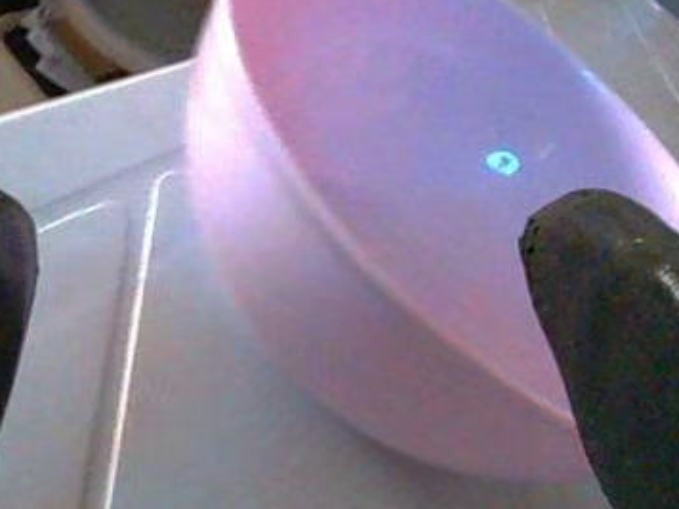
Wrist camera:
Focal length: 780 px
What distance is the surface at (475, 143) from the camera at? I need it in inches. 8.6 in.
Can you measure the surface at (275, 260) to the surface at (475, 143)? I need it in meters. 0.106 m.
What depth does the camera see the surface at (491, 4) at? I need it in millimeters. 215 mm.
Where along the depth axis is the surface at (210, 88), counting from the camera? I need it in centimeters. 14.0 cm.
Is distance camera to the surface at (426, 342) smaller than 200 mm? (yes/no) Yes.
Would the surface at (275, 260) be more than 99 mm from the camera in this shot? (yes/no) Yes.
